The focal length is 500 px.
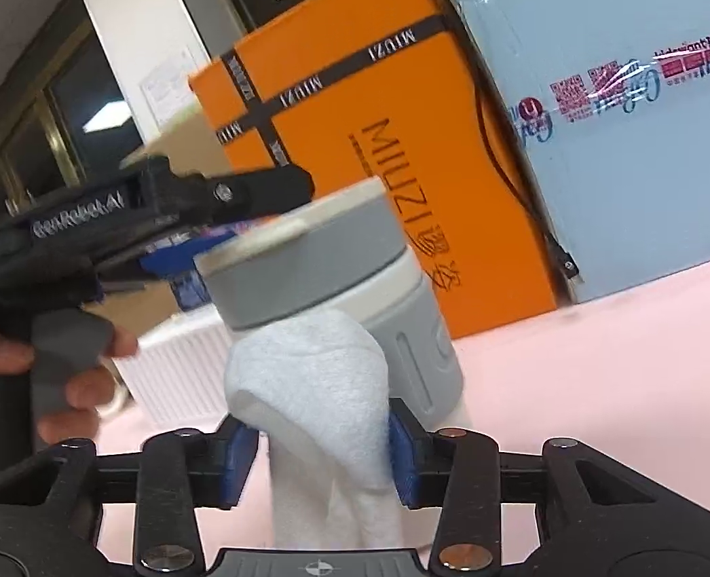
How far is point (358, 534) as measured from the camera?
0.112 meters

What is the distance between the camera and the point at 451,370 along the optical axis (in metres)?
0.198

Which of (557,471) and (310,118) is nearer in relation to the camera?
(557,471)

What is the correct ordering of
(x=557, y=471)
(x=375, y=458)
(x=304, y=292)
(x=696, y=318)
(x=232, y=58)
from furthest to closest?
(x=232, y=58) → (x=696, y=318) → (x=304, y=292) → (x=375, y=458) → (x=557, y=471)

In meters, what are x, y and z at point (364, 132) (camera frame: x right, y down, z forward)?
(0.008, -0.120, 0.378)

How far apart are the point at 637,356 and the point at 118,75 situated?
7.781 ft

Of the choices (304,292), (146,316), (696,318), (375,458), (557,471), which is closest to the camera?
(557,471)

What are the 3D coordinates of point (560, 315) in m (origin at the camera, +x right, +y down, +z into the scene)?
(0.161, 0.021, 0.376)

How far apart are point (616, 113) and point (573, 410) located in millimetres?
211

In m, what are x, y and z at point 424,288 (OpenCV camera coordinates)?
(0.027, 0.000, 0.193)

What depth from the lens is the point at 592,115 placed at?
0.322m

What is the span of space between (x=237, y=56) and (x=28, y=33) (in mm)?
3318

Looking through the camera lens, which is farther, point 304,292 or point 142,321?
point 142,321

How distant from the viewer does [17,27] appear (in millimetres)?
2378

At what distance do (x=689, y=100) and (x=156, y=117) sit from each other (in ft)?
7.091

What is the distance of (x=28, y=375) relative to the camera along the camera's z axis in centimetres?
17.6

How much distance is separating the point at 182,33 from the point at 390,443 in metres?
2.162

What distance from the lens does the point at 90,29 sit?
2472 mm

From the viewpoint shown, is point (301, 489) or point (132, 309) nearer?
point (301, 489)

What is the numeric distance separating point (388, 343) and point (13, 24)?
11.324 ft

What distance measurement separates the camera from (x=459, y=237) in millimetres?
388

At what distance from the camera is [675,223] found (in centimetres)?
32.6

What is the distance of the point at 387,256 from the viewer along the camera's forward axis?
18.3 centimetres
